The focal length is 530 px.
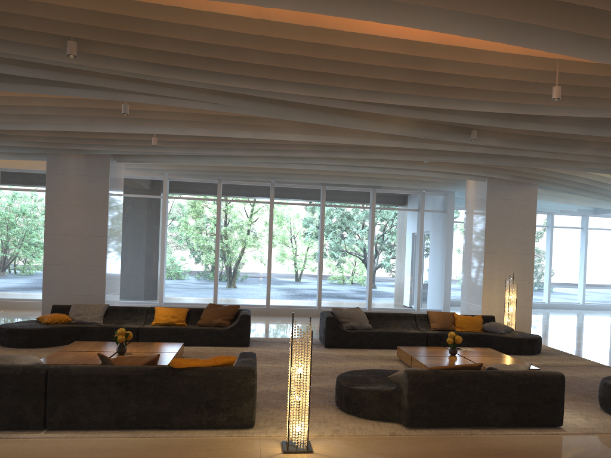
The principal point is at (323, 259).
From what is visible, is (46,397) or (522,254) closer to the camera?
(46,397)

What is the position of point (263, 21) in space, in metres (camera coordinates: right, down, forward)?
(-0.59, -2.34, 5.20)

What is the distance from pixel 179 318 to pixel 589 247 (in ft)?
53.1

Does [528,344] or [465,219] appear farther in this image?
[465,219]

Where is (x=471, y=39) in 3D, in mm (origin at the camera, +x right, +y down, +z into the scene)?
(1535, -2293, 5516)

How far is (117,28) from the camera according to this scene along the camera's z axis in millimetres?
4987

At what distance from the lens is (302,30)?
530 cm

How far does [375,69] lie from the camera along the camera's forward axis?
583 centimetres

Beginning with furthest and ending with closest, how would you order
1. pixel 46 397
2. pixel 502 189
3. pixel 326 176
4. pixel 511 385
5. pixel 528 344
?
pixel 326 176 > pixel 502 189 > pixel 528 344 > pixel 511 385 > pixel 46 397

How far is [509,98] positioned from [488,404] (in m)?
3.54

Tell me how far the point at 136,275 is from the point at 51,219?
3.17 metres

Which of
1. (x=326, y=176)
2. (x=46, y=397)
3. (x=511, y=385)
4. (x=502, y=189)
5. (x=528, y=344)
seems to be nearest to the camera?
(x=46, y=397)

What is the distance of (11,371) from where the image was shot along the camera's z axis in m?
4.71

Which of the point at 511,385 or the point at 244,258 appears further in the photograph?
the point at 244,258

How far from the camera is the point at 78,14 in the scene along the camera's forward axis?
4.88 meters

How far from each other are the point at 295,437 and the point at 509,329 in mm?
6726

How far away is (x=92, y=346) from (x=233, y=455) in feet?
13.6

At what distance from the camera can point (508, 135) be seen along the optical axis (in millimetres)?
8186

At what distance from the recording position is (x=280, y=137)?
27.8 ft

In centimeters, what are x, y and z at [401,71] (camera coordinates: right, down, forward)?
(86, -209, 588)

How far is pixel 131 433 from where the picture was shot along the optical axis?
4780 mm

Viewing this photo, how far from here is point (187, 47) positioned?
5.32 m

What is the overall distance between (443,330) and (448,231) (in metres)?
5.15
